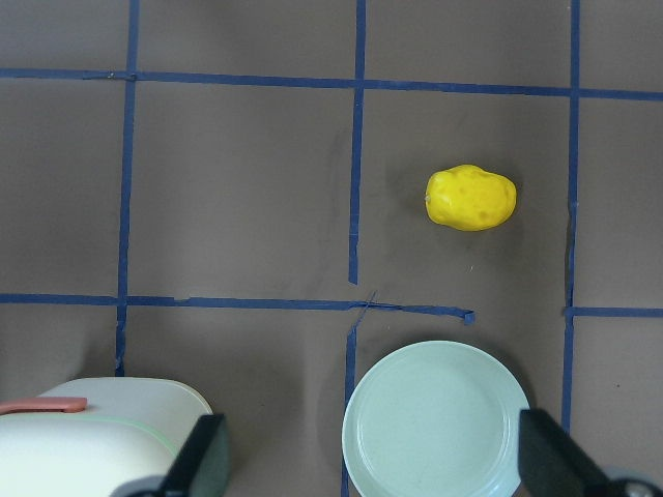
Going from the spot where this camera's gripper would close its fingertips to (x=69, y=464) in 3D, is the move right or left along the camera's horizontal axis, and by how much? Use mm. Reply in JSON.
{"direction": "left", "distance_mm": 194}

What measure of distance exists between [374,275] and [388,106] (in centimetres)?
18.2

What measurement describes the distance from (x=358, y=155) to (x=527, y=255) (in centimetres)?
21.1

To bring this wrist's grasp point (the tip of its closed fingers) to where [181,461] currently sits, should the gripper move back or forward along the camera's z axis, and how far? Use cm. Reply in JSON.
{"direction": "back", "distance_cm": 4.3}

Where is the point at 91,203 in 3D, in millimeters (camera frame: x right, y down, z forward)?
(-254, -48, 506)

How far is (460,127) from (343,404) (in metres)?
0.32

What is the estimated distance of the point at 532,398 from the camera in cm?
52.1

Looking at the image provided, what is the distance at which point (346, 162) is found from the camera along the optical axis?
51.4 cm

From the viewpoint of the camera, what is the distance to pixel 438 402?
0.51 m

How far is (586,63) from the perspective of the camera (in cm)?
52.1

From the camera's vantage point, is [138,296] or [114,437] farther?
[138,296]

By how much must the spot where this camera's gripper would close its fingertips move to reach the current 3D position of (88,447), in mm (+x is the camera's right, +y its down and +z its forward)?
(-183, 82, 176)

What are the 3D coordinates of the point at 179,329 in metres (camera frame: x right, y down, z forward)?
(-0.163, 0.086, 0.509)

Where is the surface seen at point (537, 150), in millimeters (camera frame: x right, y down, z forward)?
(219, -106, 520)

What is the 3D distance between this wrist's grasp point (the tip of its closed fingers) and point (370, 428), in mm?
367

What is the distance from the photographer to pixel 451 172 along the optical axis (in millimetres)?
471

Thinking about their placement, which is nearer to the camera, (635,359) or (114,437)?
(114,437)

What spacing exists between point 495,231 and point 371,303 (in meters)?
0.15

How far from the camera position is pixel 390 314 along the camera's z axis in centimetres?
51.6

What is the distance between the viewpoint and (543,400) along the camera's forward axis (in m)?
0.52

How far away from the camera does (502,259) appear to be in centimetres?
51.9

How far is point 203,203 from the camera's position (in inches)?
20.08

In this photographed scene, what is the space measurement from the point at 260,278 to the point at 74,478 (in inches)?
9.62

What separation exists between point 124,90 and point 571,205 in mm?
492

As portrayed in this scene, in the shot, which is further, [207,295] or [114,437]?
[207,295]
